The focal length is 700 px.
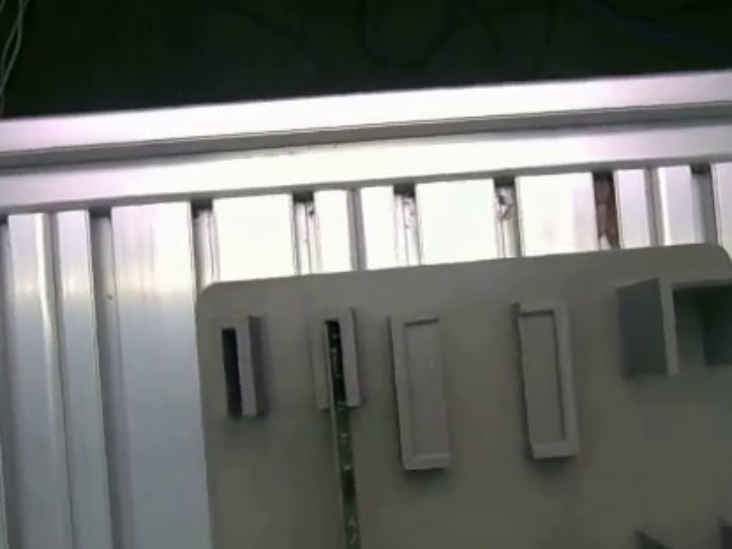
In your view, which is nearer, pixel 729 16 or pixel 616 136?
pixel 616 136

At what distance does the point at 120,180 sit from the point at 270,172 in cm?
5.9

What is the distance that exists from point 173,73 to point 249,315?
0.985m

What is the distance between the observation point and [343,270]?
27.6 centimetres

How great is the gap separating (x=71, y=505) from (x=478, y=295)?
0.583 feet

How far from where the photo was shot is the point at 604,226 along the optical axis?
0.927 ft

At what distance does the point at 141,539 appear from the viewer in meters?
0.264

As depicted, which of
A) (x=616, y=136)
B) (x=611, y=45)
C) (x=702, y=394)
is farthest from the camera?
(x=611, y=45)

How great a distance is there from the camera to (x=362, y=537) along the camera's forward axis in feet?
0.845

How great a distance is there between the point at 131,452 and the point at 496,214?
17.1cm

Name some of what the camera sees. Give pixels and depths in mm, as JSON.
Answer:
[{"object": "grey fixture plate", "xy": [531, 523], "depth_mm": 257}]

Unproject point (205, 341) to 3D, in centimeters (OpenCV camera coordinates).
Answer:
(-6.1, 2.6, 26.9)

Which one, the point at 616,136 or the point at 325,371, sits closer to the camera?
the point at 325,371

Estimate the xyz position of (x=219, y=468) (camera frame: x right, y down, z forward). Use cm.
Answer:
(-5.6, 7.4, 26.2)

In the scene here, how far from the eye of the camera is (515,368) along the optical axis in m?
0.263

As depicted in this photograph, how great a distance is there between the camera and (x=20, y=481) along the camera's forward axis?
0.268 m

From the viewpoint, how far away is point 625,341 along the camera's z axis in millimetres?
262

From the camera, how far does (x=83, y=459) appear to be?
0.880 ft
